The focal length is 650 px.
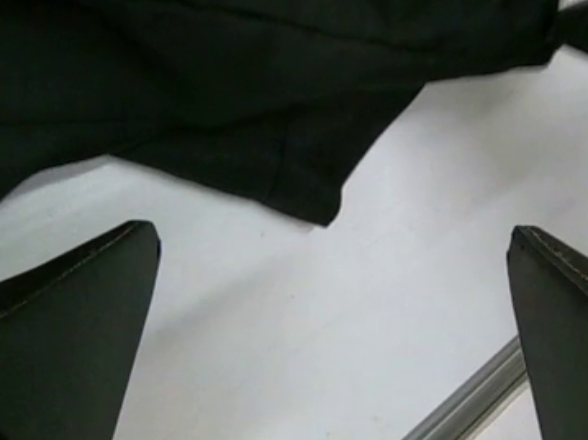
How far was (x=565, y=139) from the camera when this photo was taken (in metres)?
0.427

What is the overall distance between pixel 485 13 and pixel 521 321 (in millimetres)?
166

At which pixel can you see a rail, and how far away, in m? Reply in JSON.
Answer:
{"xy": [497, 381], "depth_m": 0.420}

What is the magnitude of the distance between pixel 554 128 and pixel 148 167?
28.4 centimetres

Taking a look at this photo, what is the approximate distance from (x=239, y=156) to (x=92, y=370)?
16.2 centimetres

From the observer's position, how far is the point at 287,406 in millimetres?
321

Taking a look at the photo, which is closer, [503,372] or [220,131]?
[220,131]

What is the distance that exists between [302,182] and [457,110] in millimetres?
121

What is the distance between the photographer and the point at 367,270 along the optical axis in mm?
337

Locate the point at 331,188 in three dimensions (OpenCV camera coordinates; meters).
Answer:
(0.018, -0.015, 0.305)

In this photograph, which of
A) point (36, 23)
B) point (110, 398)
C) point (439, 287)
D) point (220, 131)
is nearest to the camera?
point (110, 398)

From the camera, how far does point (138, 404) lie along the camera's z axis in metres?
0.275

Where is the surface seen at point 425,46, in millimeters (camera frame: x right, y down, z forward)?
(55, -72, 260)

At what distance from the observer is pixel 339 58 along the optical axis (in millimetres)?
261

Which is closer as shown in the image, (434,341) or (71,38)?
(71,38)

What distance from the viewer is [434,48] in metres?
0.261

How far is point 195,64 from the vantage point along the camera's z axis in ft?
0.815

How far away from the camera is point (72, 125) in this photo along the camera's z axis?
0.233 metres
